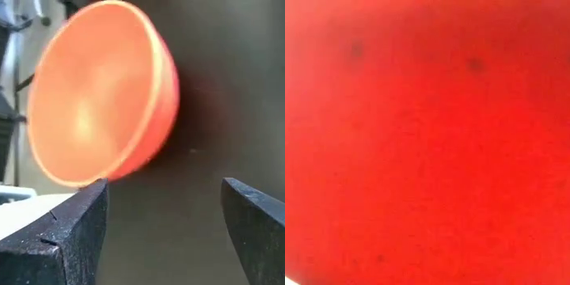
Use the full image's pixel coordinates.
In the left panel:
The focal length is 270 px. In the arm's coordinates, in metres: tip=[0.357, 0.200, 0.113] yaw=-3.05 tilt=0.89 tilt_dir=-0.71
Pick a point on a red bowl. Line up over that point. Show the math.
Red bowl: at (102, 104)
Where the gripper would land: (260, 201)
Offset right in the picture ≈ -0.140 m
Offset up in the picture ≈ 0.101 m
Picture right, in the arm's axes = (cos(yaw), sin(yaw)) = (cos(-3.05), sin(-3.05)) = (-0.996, -0.091)
Picture up, in the arm's axes = (-sin(yaw), cos(yaw)) = (0.091, -0.996)
Move = offset right × picture right + offset up × picture up = -0.140 × (-0.996, -0.091) + 0.101 × (0.091, -0.996) = (0.149, -0.088) m
Goal = tip + move = (0.357, 0.200) + (0.149, -0.088) = (0.506, 0.112) m
Length of the move = √(0.149² + (-0.088)²) = 0.173 m
Lined up already (within 0.02 m)? 0.173 ≥ 0.02, so no
